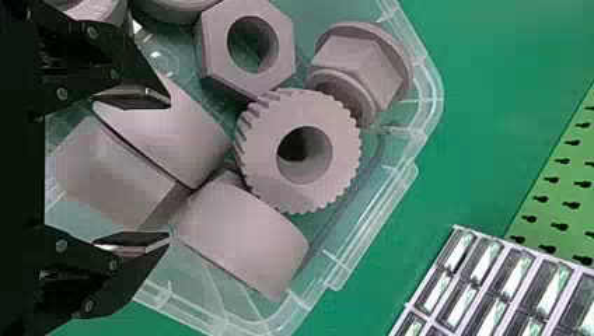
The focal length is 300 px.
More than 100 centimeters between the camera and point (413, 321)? No.
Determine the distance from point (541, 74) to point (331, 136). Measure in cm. 59.2 centimeters.
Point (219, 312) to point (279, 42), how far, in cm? 23.3 centimeters.
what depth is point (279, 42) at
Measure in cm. 28.1 centimeters.
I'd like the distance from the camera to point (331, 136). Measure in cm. 25.4 centimeters.
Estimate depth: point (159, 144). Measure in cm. 20.5 centimeters.
